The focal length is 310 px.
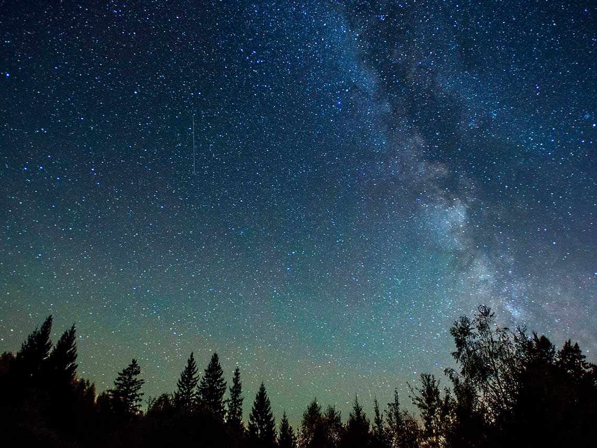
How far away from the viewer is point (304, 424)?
179 feet

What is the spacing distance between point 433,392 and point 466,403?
400 inches

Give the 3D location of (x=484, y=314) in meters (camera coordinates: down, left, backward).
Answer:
(6.69, -13.79, -23.16)

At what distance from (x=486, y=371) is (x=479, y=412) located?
8.85ft

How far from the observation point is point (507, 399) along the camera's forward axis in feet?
46.6

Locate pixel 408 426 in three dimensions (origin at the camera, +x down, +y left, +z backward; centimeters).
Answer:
(2246, -1223, -3469)

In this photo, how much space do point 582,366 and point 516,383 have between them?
3691 centimetres

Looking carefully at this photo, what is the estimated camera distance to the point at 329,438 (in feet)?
164

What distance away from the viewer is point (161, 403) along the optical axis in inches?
1646

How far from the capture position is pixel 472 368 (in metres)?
21.9

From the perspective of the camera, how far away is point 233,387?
191 feet

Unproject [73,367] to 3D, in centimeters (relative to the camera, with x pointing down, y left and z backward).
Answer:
(1940, 3046, -4234)

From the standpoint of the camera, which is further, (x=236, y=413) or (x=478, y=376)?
(x=236, y=413)

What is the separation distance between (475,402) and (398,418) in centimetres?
1902

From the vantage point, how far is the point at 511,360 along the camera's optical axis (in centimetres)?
2059

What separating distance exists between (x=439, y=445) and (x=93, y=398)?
263 ft

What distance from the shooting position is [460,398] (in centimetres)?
2177

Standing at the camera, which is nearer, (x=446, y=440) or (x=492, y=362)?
(x=492, y=362)

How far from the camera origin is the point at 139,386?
52.7 meters

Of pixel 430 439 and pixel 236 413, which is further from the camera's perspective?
pixel 236 413

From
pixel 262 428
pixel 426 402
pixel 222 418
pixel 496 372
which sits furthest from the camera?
pixel 262 428

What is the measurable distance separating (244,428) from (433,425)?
33.9 meters

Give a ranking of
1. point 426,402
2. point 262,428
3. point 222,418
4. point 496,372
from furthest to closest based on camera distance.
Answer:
1. point 262,428
2. point 426,402
3. point 222,418
4. point 496,372
